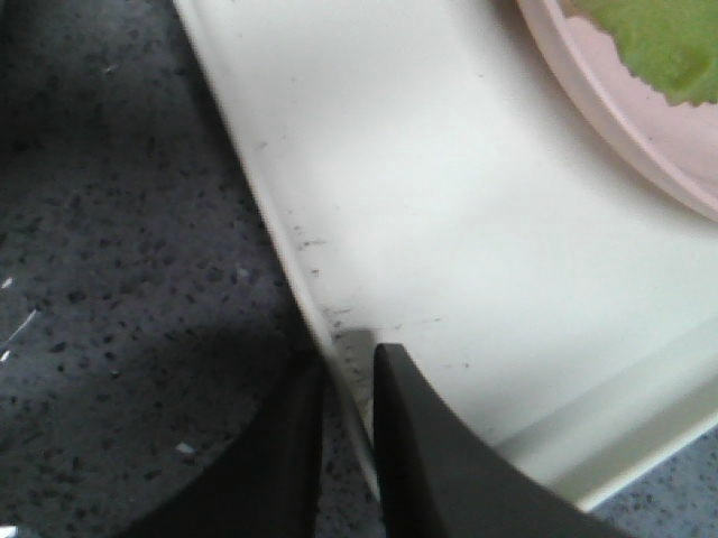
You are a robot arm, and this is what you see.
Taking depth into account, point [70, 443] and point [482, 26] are 13.7 centimetres apart.
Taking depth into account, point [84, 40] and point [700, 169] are 16.3 centimetres apart.
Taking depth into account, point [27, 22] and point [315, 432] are 10.0 centimetres apart.
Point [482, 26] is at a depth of 14.5 centimetres.
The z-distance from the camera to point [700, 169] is 15.9 centimetres.
